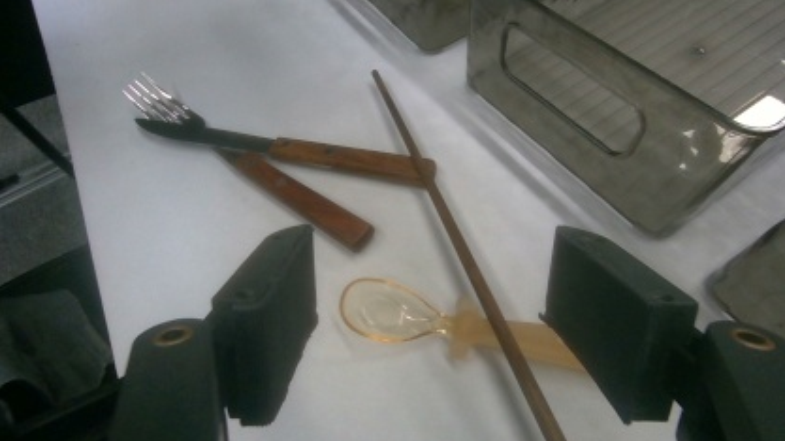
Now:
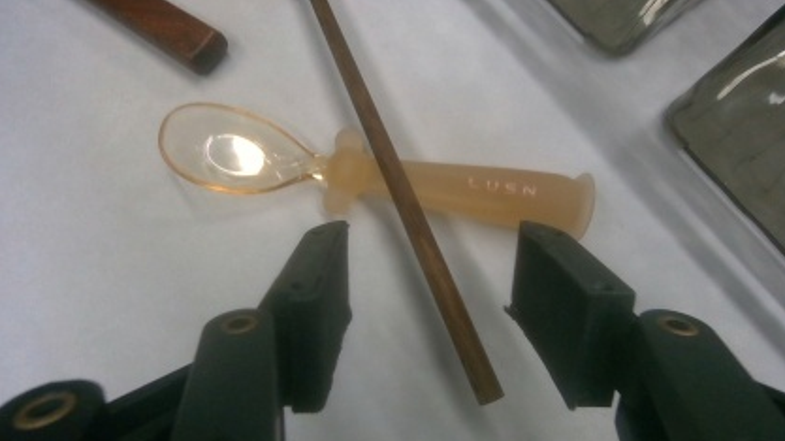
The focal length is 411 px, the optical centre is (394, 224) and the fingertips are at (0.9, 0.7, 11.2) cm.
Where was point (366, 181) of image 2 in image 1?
[479, 335]
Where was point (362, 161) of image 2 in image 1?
[477, 320]
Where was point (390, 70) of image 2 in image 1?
[490, 250]
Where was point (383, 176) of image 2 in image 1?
[494, 332]
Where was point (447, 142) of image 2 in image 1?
[535, 303]
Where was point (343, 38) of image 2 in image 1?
[457, 228]
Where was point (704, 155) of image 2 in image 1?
[744, 316]
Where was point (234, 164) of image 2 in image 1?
[384, 320]
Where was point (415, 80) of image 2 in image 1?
[508, 257]
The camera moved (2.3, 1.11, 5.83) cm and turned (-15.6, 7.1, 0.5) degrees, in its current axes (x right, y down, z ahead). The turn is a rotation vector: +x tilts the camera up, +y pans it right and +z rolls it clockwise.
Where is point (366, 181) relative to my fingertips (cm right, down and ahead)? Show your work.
Same point in image 1: (479, 335)
Lens distortion: small
Without the rotation = (479, 335) rotated by (15.6, -7.1, -0.5) degrees = (425, 219)
Disparity in x = 425 - 366 = 59 px
Pixels from centre = 425 - 394 = 31 px
Depth = (focal length * move right - pixels from centre * move ahead) / disparity = (411 * 2.3 - 31 * 5.83) / 59 = (945.3 - 180.73) / 59 = 764.57 / 59 = 13.0 cm
Right of the camera = (x - centre x) * depth / focal length = (366 - 394) * 13.0 / 411 = -0.9 cm
Down from the camera = (y - centre y) * depth / focal length = (181 - 224) * 13.0 / 411 = -1.4 cm
Offset = (right, down, depth) - fingertips = (-0.9, -1.4, 13.0) - (0.9, 0.7, 11.2) = (-1.8, -2.1, 1.8) cm
Would the fingertips close on that exact spot? no
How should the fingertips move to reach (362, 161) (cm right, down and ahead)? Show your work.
Same point in image 1: (477, 320)
Lens distortion: small
Without the rotation = (477, 320) rotated by (15.6, -7.1, -0.5) degrees = (424, 205)
Disparity in x = 424 - 362 = 62 px
Pixels from centre = 424 - 394 = 30 px
Depth = (focal length * move right - pixels from centre * move ahead) / disparity = (411 * 2.3 - 30 * 5.83) / 62 = (945.3 - 174.9) / 62 = 770.4 / 62 = 12.4 cm
Right of the camera = (x - centre x) * depth / focal length = (362 - 394) * 12.4 / 411 = -1.0 cm
Down from the camera = (y - centre y) * depth / focal length = (161 - 224) * 12.4 / 411 = -1.9 cm
Offset = (right, down, depth) - fingertips = (-1.0, -1.9, 12.4) - (0.9, 0.7, 11.2) = (-1.9, -2.6, 1.2) cm
Would the fingertips close on that exact spot? no
